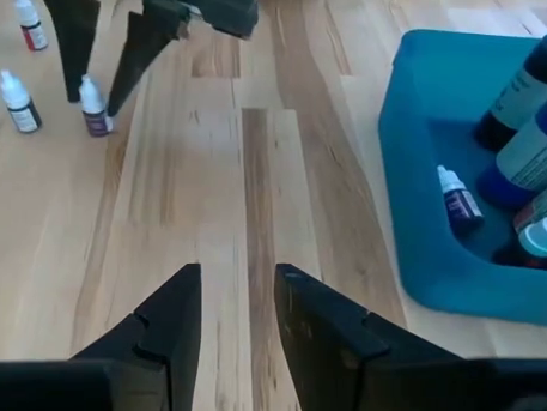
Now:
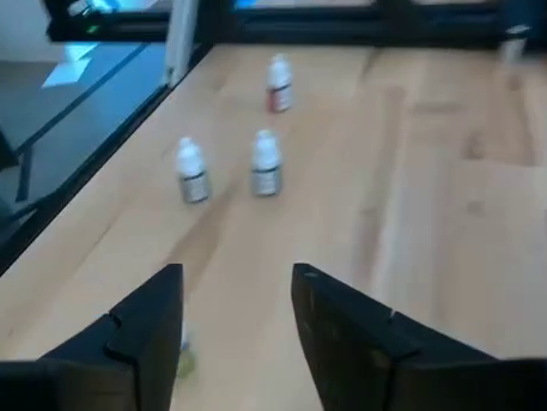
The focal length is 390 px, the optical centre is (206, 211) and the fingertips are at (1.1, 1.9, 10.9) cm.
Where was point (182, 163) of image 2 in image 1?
out of view
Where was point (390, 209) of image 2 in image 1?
[133, 126]
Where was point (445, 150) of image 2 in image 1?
[179, 72]
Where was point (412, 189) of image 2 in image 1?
[151, 108]
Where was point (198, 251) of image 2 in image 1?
out of view
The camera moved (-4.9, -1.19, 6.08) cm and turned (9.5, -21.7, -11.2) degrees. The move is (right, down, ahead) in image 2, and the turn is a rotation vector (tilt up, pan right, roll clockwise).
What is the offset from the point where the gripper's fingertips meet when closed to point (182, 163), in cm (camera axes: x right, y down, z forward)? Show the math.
Match in image 1: out of view, so can't triangulate
Estimated depth: about 26.9 cm
Right of the camera = (x - centre x) * depth / focal length = (182 - 206) * 26.9 / 390 = -1.7 cm
Down from the camera = (y - centre y) * depth / focal length = (163 - 211) * 26.9 / 390 = -3.3 cm
Offset = (right, down, depth) - fingertips = (-1.7, -3.3, 26.9) - (1.1, 1.9, 10.9) = (-2.8, -5.2, 16.0) cm
Would the fingertips close on that exact spot? no
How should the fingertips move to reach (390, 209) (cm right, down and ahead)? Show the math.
Match in image 1: (133, 126)
Lens distortion: small
Corrected for the turn = (133, 126) rotated by (-9.5, 21.7, 11.2) degrees = (293, 194)
Disparity in x = 293 - 390 = -97 px
Pixels from centre = 293 - 206 = 87 px
Depth = (focal length * move right - pixels from centre * move ahead) / disparity = (390 * (-4.9) - 87 * 6.08) / (-97) = (-1911 - 528.96) / (-97) = -2439.96 / (-97) = 25.2 cm
Right of the camera = (x - centre x) * depth / focal length = (390 - 206) * 25.2 / 390 = 11.9 cm
Down from the camera = (y - centre y) * depth / focal length = (209 - 211) * 25.2 / 390 = -0.1 cm
Offset = (right, down, depth) - fingertips = (11.9, -0.1, 25.2) - (1.1, 1.9, 10.9) = (10.8, -2.0, 14.3) cm
Would the fingertips close on that exact spot? no
